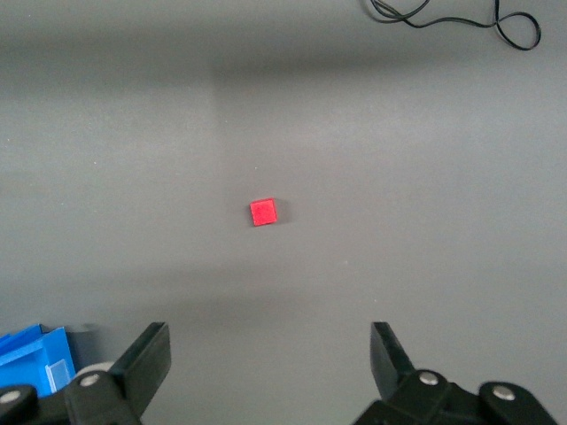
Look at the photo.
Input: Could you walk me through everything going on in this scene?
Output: A plain grey surface stretches across the view, with a small bright red or pinkish block near the middle. A blue object with a pale label-like patch is at the lower left, and a looped dark cable lies at the upper right. Two black gripper fingers reach in from the bottom edge.
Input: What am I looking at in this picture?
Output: It's a view past two black gripper fingers onto a grey surface with a small reddish block, a blue object and a dark cable.
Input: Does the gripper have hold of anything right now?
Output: No, the gripper isn't holding or touching anything that I can see.
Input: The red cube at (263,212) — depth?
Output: 56.0cm.
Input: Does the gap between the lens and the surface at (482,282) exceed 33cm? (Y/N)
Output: Y.
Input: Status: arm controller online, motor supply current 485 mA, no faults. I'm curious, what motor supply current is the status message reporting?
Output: 485 mA
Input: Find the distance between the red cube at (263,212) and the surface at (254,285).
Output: 13.4cm.
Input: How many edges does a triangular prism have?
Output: Nine edges
